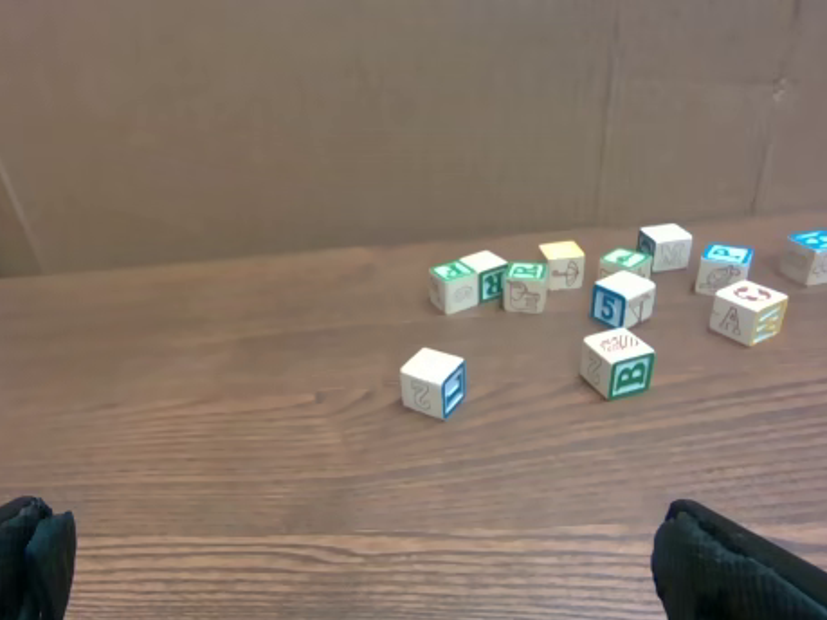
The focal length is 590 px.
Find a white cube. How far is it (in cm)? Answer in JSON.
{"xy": [662, 240], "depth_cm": 48.2}
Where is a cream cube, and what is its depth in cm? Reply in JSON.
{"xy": [750, 307], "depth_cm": 38.2}
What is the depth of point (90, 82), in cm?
61.2
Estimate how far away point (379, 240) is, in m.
0.65
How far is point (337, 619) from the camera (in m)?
0.26
